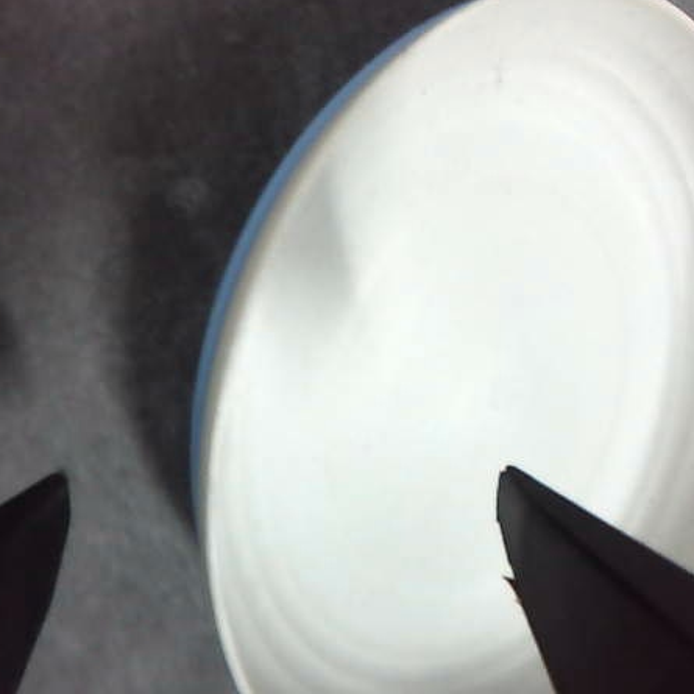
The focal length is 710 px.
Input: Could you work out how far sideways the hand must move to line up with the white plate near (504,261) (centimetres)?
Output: right 5.7
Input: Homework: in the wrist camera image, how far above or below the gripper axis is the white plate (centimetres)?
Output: up 1.9
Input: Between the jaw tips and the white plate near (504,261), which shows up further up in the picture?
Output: the white plate near (504,261)
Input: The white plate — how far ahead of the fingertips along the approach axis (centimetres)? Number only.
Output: 7.8
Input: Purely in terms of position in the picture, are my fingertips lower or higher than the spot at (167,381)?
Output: lower
